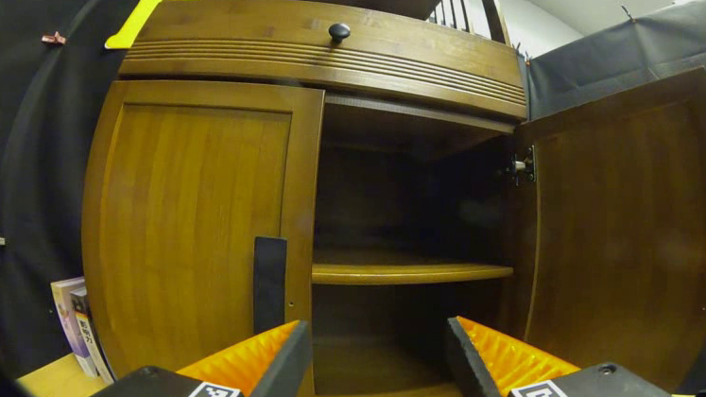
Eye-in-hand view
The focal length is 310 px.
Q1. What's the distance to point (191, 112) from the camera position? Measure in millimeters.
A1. ~291 millimeters.

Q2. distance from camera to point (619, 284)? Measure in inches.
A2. ~8.1 inches.

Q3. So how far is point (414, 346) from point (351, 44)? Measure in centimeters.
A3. ~74.4 centimeters.

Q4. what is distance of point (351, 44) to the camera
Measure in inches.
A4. ~12.9 inches.

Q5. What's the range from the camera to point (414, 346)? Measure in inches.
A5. ~26.4 inches.

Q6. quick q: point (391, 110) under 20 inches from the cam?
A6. Yes.

